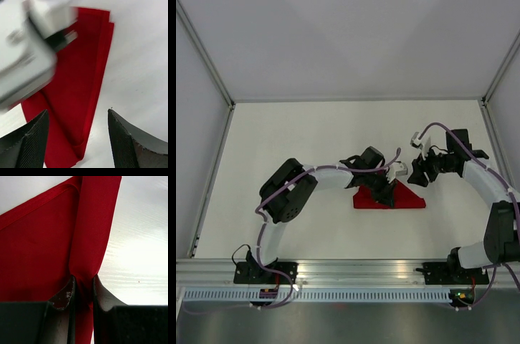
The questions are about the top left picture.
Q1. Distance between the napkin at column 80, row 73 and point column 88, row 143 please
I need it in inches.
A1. Looks like 3.9 inches.

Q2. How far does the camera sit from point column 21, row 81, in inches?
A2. Roughly 3.4 inches from the viewpoint.

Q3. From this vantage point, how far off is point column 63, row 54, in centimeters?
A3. That's 25.7 centimeters.

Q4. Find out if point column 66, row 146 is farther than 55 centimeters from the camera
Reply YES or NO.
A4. NO

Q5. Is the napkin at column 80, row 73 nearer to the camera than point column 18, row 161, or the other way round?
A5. I'd say point column 18, row 161.

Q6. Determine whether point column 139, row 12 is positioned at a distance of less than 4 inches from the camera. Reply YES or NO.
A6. NO

